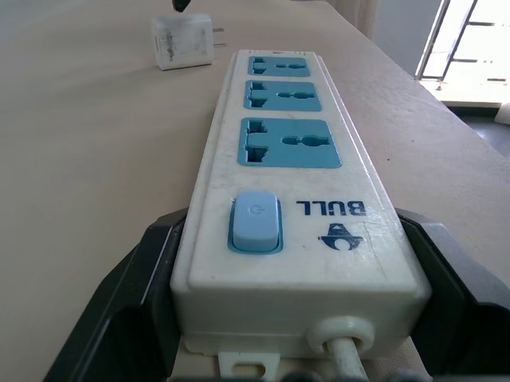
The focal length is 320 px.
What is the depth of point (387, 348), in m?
0.078
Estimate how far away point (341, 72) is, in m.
0.255
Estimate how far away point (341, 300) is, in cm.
6.7
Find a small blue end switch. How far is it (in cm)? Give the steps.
Pixel: (256, 224)
Opposite edges: (233, 222), (279, 222)
Span in the image = 279 - 233 = 46 px
Physical span ≈ 1.1 cm
Distance = focal length · physical span / span in the image = 320 · 1.1 / 46 = 7.7 cm
